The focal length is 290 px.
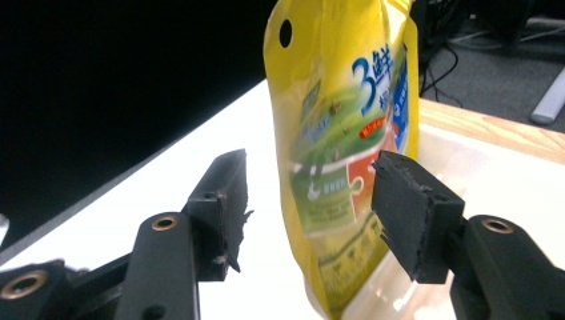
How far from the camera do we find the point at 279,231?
0.28 metres

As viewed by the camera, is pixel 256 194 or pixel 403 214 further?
pixel 256 194

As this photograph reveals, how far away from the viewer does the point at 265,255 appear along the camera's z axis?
0.26 meters

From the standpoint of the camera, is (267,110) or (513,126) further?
(267,110)

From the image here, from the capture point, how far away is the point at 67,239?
12.84 inches

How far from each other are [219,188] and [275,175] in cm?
25.6

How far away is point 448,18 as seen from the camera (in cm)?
159.7

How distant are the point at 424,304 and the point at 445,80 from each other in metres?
1.56

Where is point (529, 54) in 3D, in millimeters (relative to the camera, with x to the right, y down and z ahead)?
(1274, -547, 1473)

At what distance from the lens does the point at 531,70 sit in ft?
4.54

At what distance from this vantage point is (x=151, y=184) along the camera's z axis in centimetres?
36.3

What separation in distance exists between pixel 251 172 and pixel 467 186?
8.62 inches

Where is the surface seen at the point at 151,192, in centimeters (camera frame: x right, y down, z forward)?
(-15.9, 3.9, 35.2)

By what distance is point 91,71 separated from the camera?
2.454 feet

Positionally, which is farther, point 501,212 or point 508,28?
point 508,28

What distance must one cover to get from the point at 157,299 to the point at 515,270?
0.219 feet

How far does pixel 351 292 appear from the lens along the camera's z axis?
164 millimetres
